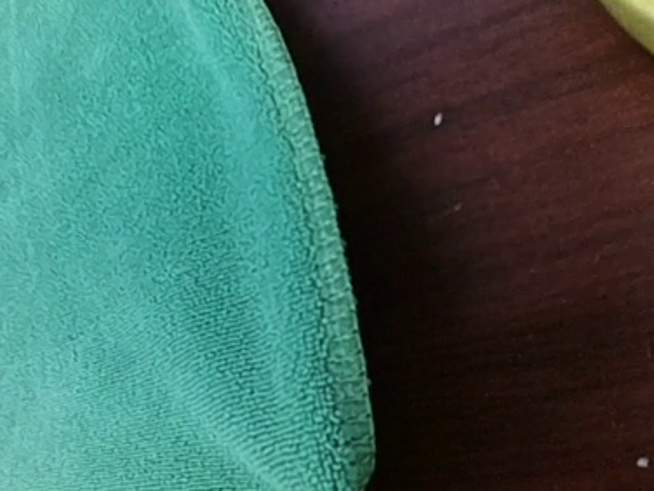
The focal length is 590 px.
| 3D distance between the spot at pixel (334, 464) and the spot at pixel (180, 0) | 5 inches |
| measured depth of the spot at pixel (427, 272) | 5 inches |
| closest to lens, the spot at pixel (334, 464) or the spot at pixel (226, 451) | The spot at pixel (334, 464) |
